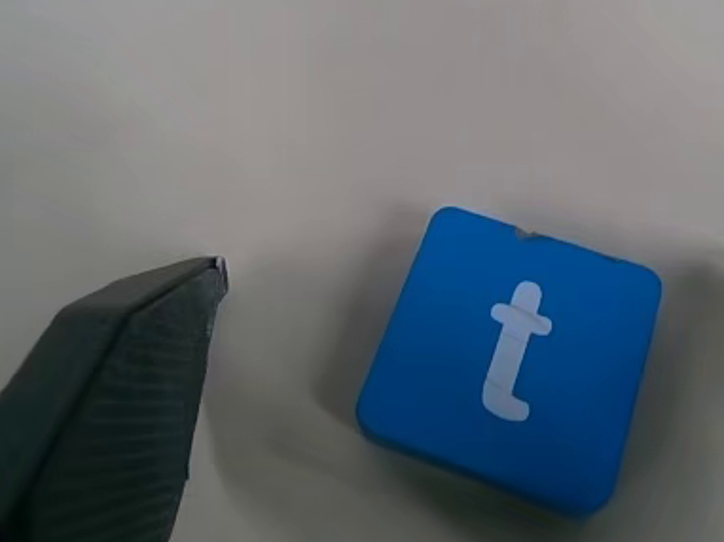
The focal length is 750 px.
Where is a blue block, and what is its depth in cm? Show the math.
Position in the image: (505, 378)
Edge pixels: (394, 320), (633, 399)
Size in the image = sqrt((633 - 394)^2 + (399 - 320)^2) = 252 px
True size: about 3.0 cm
Depth = focal length * true size / size in the image = 750 * 3.0 / 252 = 8.9 cm
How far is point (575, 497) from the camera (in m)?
0.085
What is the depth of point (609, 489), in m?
0.085
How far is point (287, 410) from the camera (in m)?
0.100
